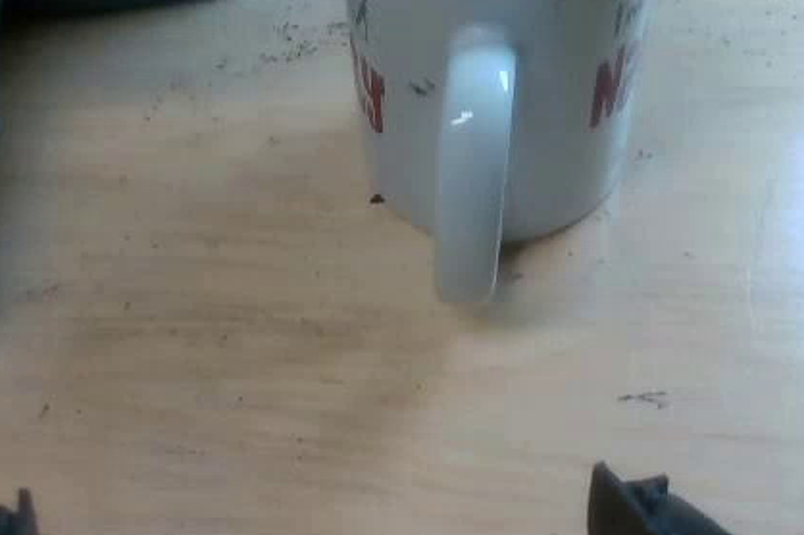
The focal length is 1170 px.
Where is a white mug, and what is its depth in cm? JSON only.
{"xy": [501, 29], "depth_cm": 27.9}
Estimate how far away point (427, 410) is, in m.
0.318
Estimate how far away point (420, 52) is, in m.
0.294
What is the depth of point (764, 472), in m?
0.296
